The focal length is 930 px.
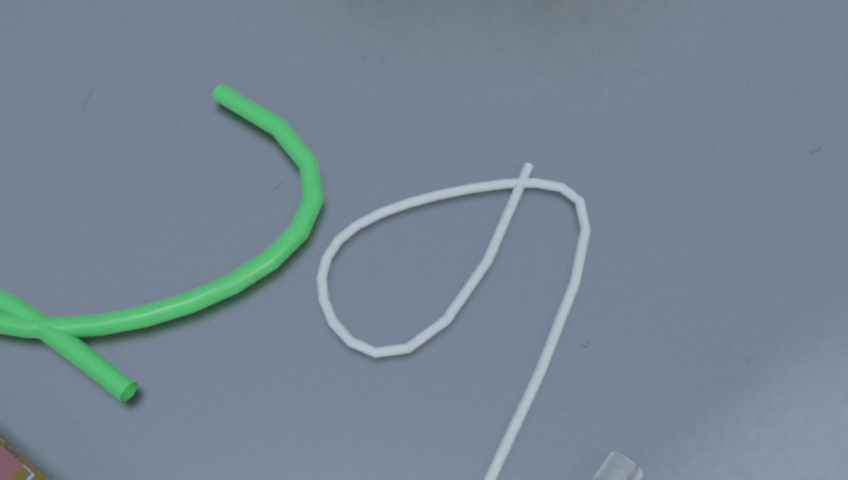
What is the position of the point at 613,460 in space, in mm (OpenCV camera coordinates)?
(53, 61, 259)

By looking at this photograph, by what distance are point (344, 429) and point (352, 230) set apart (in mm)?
66

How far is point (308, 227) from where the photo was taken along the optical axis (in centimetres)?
30.3

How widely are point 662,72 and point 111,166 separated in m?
0.198

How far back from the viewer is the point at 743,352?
0.932ft

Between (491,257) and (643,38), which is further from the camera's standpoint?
(643,38)

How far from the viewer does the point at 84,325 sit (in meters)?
0.285

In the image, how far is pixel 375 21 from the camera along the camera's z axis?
353 mm

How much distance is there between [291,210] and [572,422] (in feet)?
0.377

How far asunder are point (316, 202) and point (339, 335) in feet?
0.154

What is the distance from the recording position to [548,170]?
12.52 inches

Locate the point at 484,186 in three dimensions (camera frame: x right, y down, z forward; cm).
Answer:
(2.0, -1.8, 31.2)

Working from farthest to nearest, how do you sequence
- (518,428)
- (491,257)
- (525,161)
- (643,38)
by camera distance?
(643,38), (525,161), (491,257), (518,428)

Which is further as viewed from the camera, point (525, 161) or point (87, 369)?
point (525, 161)

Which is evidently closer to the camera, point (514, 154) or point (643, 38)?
point (514, 154)

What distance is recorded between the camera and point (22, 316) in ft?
0.942

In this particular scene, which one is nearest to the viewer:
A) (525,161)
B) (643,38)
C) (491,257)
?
(491,257)

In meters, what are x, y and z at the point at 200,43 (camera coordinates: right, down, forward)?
(-0.084, -0.073, 0.349)

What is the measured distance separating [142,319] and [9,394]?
0.147 ft

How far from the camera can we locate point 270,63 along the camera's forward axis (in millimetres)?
343

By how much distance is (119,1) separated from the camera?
0.360 metres

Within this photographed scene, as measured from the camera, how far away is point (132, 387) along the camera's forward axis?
0.281 meters

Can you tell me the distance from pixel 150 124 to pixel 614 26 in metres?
0.174
